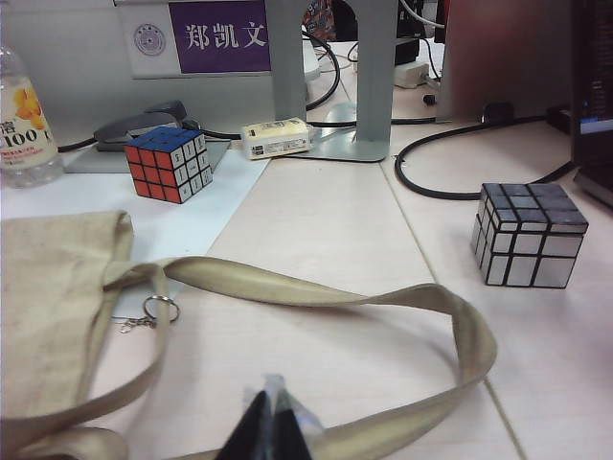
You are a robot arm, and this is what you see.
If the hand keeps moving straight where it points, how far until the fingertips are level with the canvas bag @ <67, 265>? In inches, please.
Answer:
8
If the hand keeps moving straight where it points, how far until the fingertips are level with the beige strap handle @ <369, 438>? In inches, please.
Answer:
3
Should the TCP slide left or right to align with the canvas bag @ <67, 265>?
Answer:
left
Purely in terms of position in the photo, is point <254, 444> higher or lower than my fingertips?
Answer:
lower
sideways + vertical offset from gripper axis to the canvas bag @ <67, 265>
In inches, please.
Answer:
left: 7, down: 5
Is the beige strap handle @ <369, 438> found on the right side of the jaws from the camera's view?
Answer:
yes
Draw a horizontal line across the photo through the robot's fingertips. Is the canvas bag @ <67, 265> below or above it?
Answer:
above
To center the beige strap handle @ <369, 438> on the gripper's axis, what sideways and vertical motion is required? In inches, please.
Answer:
right: 1, down: 5
